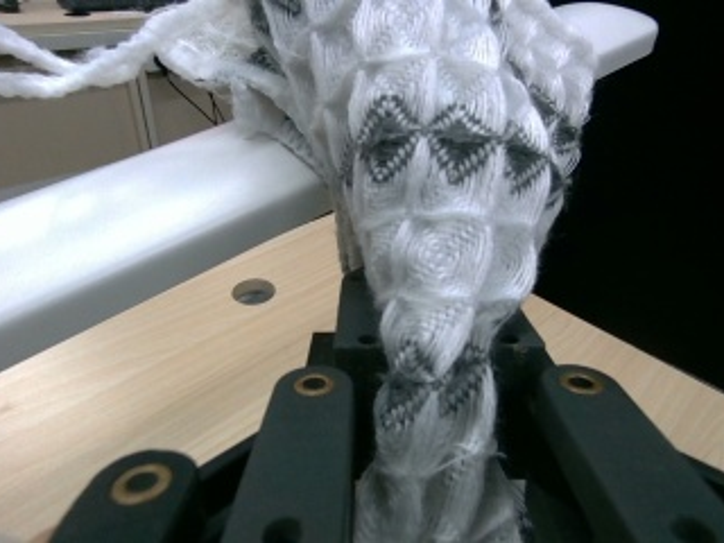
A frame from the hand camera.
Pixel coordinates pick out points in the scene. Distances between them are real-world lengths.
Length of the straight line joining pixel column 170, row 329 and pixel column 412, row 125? 0.499 metres.
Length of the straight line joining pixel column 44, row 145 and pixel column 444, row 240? 1.714 metres.
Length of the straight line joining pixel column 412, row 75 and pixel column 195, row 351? 0.468 metres.
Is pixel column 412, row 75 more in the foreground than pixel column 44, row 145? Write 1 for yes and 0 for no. 1
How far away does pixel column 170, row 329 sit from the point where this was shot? 0.518 metres.
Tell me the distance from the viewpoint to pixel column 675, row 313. 1.034 metres.
